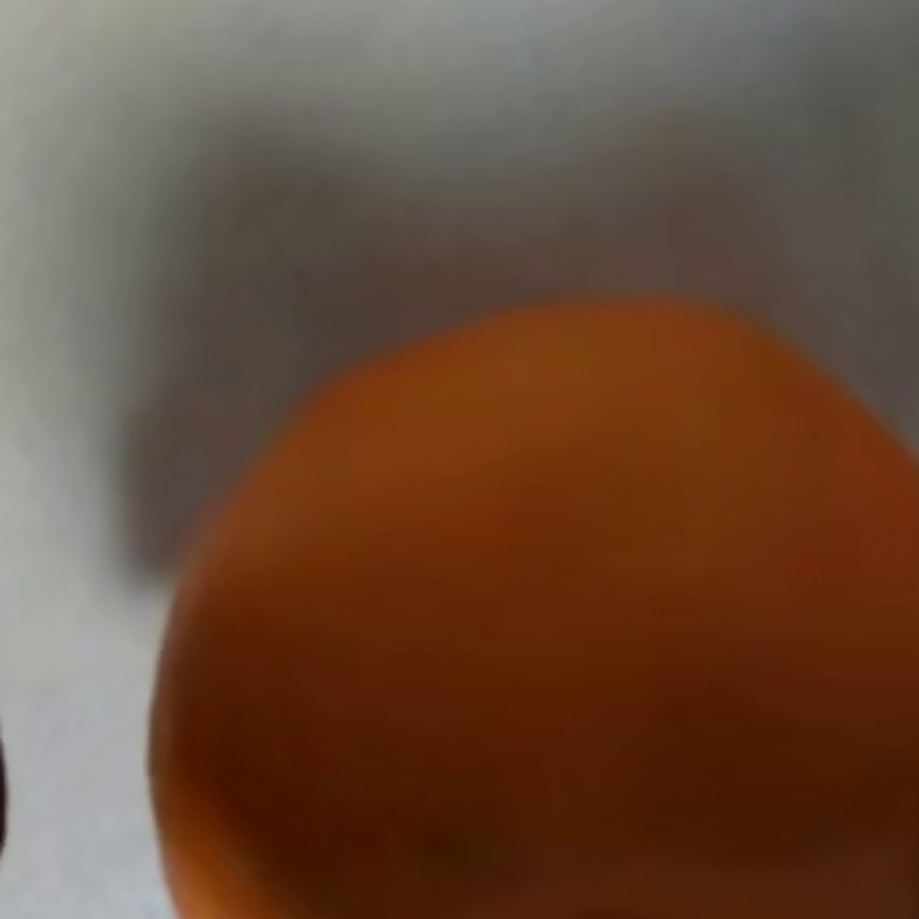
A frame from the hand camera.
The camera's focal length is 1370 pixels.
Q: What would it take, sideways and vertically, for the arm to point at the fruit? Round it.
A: 0 centimeters right, then 2 centimeters up
